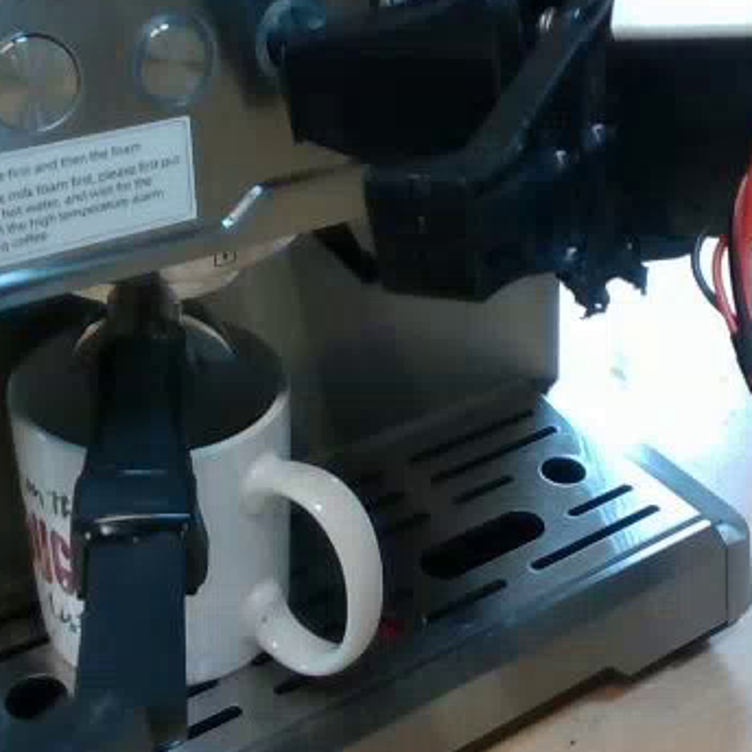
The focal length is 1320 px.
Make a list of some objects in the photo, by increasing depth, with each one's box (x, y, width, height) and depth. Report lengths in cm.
1. black portafilter: [72, 278, 136, 472]; 27.4 cm
2. white mug: [7, 321, 376, 363]; 39.0 cm

